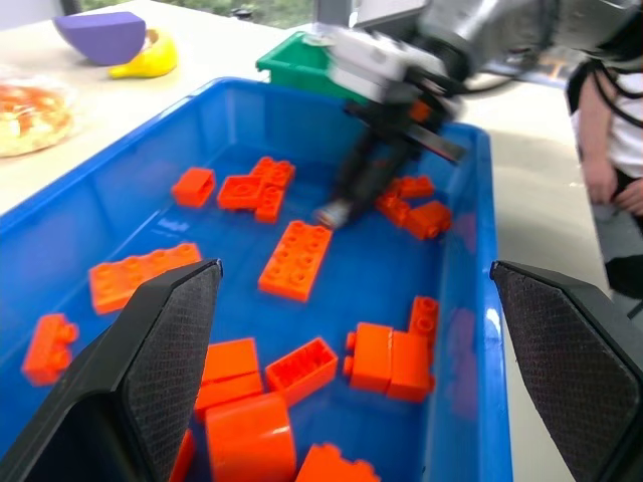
The spot at (468, 71) from the spot at (556, 36), distance in centimetres? Answer in JSON.
Answer:
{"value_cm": 7.6}
Identify whichever of the spot at (468, 71) and the spot at (5, 260) lies farther from the camera. Answer in JSON.
Answer:
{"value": "spot at (468, 71)"}
What is the distance between the camera and the spot at (556, 36) in centimetres? Answer in JSON.
Answer:
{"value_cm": 26.9}
Which is more close to camera, the spot at (244, 29) or the spot at (384, 124)? Answer in JSON.
Answer:
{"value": "spot at (384, 124)"}
